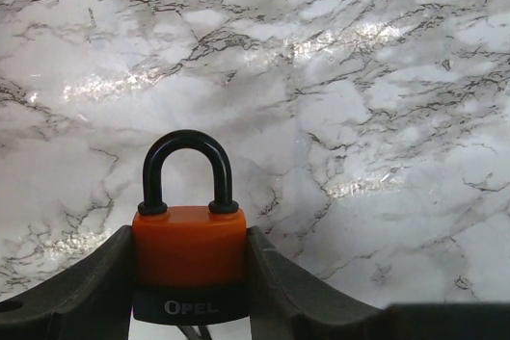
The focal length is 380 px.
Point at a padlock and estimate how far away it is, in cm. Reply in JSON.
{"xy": [191, 274], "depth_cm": 13.4}
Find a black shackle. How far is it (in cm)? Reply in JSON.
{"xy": [191, 139], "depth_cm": 13.1}
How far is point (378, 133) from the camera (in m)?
0.235
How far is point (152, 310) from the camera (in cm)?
13.5
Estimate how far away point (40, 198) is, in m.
0.230
